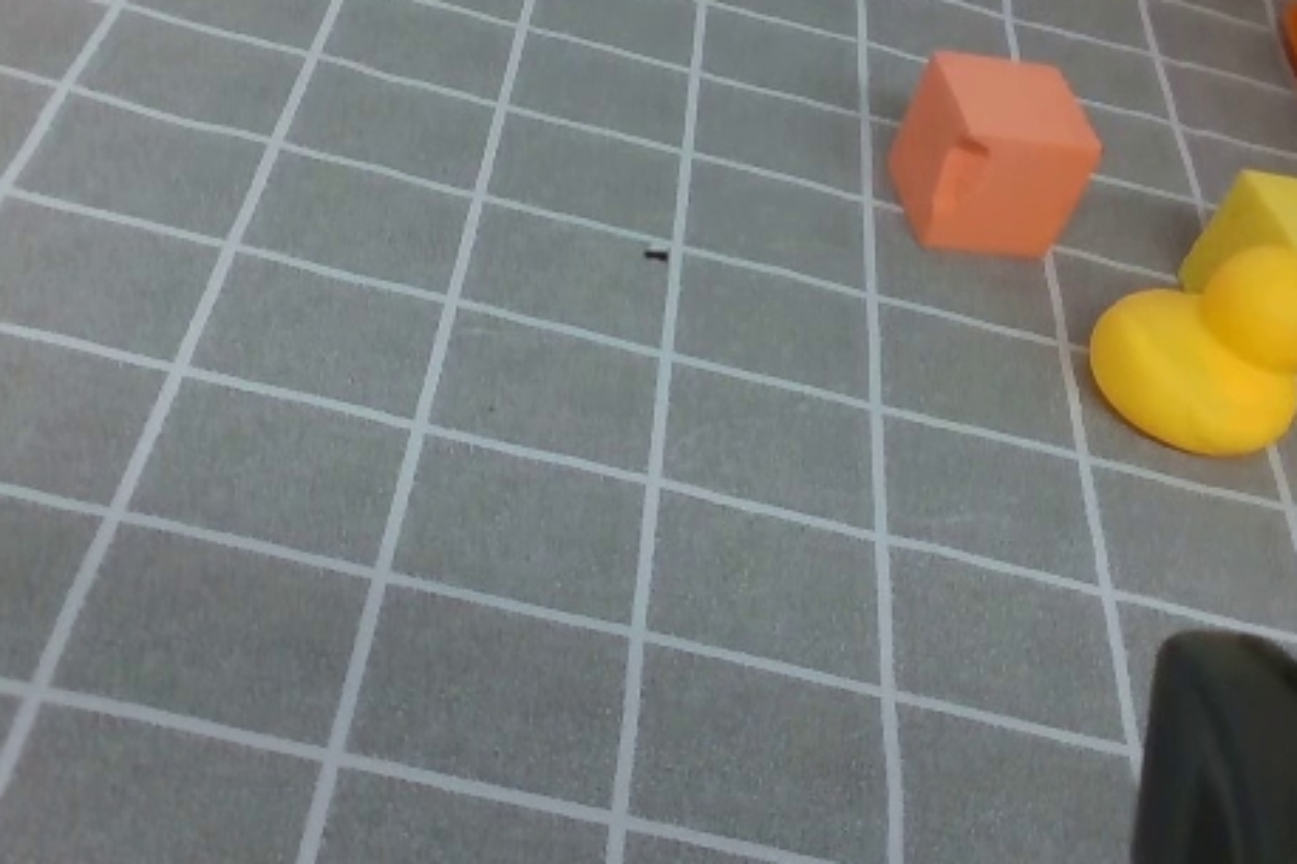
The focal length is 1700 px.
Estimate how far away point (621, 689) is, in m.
0.317
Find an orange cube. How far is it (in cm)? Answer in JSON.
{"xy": [995, 157], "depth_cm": 43.2}
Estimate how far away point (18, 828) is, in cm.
27.0
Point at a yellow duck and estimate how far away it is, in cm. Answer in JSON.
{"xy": [1202, 369], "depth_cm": 40.0}
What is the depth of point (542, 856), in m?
0.288
